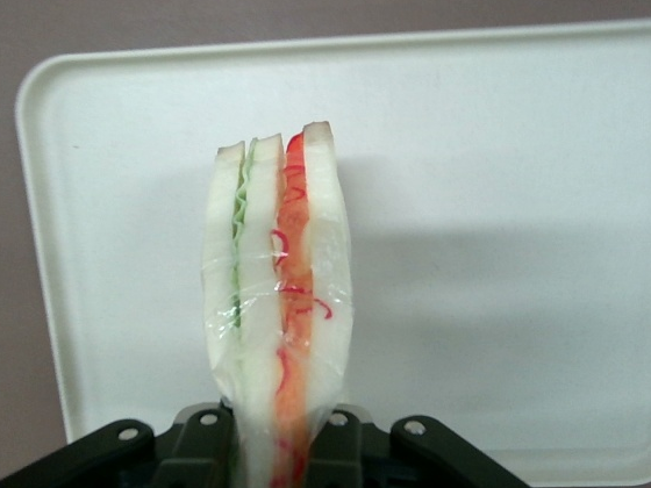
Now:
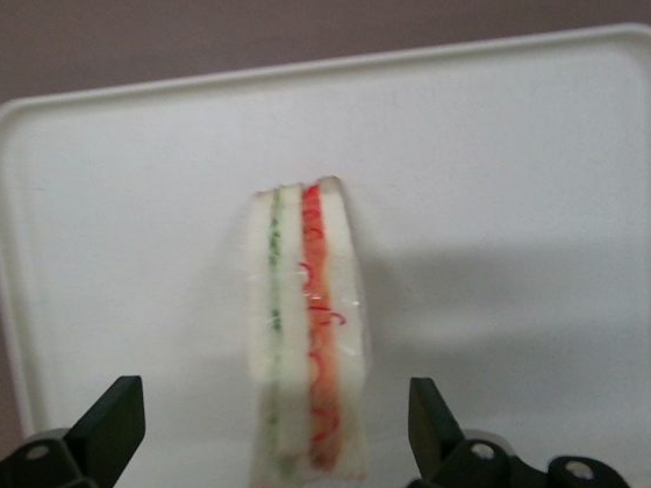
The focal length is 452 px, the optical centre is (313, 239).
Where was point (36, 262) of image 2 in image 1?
[71, 219]
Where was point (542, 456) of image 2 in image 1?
[547, 427]
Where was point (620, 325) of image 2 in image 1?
[632, 310]
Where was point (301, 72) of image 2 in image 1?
[347, 45]
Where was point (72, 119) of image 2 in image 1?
[113, 78]
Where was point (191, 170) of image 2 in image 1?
[231, 137]
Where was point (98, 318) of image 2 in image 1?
[131, 278]
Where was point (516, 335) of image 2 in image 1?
[534, 314]
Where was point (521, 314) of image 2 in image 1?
[540, 294]
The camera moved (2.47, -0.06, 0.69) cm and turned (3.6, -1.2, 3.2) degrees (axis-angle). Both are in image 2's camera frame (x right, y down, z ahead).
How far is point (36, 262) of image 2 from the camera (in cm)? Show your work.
Same point in image 1: (71, 219)
Lens distortion: small
Without the rotation = (71, 219) rotated by (-3.6, 1.2, -3.2) degrees = (83, 261)
Shift in x = 83 − 36 = 47 px
Pixels from centre = 83 − 313 = -230 px
Depth = (focal length × move right − pixels from centre × move ahead) / shift = (452 × 2.47 − (-230) × 0.69) / 47 = (1116.44 − (-158.7)) / 47 = 1275.14 / 47 = 27.1 cm
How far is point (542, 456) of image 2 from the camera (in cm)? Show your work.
Same point in image 1: (547, 427)
Lens distortion: small
Without the rotation = (547, 427) rotated by (-3.6, 1.2, -3.2) degrees = (577, 449)
Shift in x = 577 − 542 = 35 px
Pixels from centre = 577 − 313 = 264 px
Depth = (focal length × move right − pixels from centre × move ahead) / shift = (452 × 2.47 − 264 × 0.69) / 35 = (1116.44 − 182.16) / 35 = 934.28 / 35 = 26.7 cm
